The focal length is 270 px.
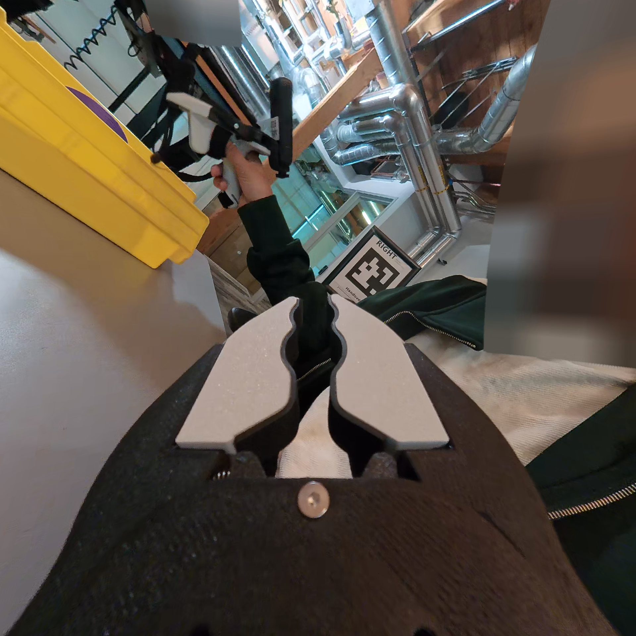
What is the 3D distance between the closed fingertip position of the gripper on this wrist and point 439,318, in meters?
0.261

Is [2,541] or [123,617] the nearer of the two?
[123,617]

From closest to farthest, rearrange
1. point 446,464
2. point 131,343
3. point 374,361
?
1. point 446,464
2. point 374,361
3. point 131,343

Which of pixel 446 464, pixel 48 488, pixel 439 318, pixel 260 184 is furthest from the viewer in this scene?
pixel 260 184

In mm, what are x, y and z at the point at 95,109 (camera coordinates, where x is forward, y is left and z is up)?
(329, 275, 257)

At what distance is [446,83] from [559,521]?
398.1 cm

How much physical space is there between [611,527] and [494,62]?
3600 mm

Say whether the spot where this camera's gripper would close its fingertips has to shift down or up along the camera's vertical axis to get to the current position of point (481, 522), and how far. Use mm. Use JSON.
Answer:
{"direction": "down", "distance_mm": 45}

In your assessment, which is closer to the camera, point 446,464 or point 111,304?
point 446,464

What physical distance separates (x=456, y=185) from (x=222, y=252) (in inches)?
134.30

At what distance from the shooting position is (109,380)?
0.564 feet

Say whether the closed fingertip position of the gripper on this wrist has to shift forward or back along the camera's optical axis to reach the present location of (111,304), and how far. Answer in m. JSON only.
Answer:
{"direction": "forward", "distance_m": 0.088}

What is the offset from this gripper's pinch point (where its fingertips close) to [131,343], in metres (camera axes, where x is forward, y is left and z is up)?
(0.071, 0.149, -0.029)

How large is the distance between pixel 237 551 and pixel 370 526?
0.89 inches

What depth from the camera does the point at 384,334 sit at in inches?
3.89

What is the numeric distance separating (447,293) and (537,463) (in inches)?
9.29

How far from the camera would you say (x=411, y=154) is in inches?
103.85

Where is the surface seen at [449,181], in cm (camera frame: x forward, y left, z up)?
(279.3, -137.5, 143.0)

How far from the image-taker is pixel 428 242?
3.286 meters

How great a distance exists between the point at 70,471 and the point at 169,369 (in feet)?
0.367

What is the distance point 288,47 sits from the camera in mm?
3524

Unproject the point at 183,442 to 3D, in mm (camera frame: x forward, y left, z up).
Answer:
(64, 32, -30)

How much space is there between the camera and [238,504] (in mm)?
49

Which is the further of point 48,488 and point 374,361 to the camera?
point 48,488

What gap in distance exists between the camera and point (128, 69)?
4350mm

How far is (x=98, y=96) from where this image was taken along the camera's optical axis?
445.0cm

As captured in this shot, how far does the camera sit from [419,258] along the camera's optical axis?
334.1 cm
